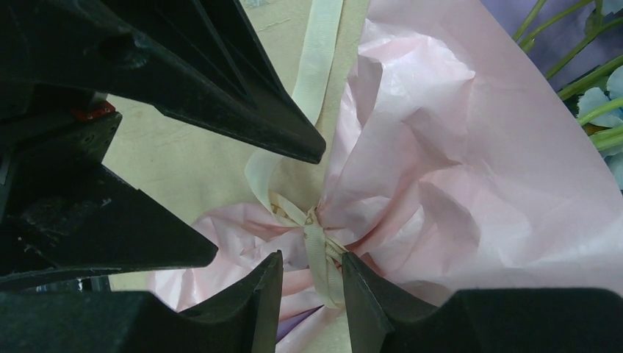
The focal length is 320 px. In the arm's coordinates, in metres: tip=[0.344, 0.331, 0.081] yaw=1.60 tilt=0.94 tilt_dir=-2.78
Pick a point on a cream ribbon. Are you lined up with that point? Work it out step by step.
Cream ribbon: at (325, 250)
Spot straight below the gripper: (315, 258)
Error right in the image ≈ 0.005 m
Error up in the image ≈ 0.004 m
Image right, in the arm's axes = (cos(yaw), sin(yaw)) = (cos(1.60), sin(1.60)) = (-0.029, 1.000)
Image up, in the arm's axes = (-sin(yaw), cos(yaw)) = (-1.000, -0.029)
Move = error right · image right + error up · image up = 0.005 · (-0.029, 1.000) + 0.004 · (-1.000, -0.029) = (-0.004, 0.005) m
Goal = tip + move = (0.344, 0.331) + (-0.004, 0.005) = (0.340, 0.336) m
Length of the move = √((-0.004)² + 0.005²) = 0.006 m
Lined up (within 0.02 m)? 0.006 < 0.02, so yes
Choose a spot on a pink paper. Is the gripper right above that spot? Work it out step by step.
Pink paper: at (472, 201)
Spot straight below the gripper: (315, 258)
Error right in the image ≈ 0.066 m
Error up in the image ≈ 0.022 m
Image right, in the arm's axes = (cos(yaw), sin(yaw)) = (cos(1.60), sin(1.60)) = (-0.029, 1.000)
Image up, in the arm's axes = (-sin(yaw), cos(yaw)) = (-1.000, -0.029)
Move = error right · image right + error up · image up = 0.066 · (-0.029, 1.000) + 0.022 · (-1.000, -0.029) = (-0.024, 0.065) m
Goal = tip + move = (0.344, 0.331) + (-0.024, 0.065) = (0.320, 0.396) m
Length of the move = √((-0.024)² + 0.065²) = 0.069 m
Lined up (within 0.02 m)? 0.069 ≥ 0.02, so no
